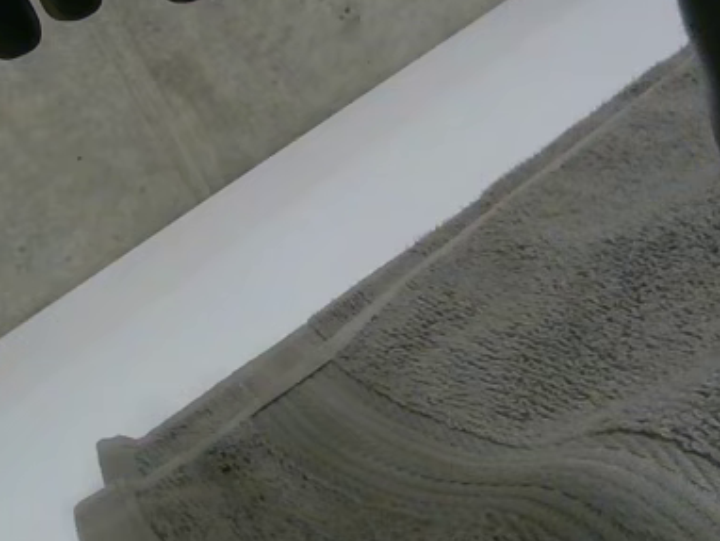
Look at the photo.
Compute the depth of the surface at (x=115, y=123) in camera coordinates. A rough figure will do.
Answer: 0.59 m
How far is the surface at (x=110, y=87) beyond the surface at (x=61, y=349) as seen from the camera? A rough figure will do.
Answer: 0.11 m
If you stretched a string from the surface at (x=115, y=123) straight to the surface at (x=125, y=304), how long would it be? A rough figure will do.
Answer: 0.18 m
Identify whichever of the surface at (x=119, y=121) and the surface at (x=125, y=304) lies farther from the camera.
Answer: the surface at (x=119, y=121)
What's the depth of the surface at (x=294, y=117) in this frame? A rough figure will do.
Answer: 0.68 m
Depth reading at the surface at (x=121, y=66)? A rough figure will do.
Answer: 0.59 m
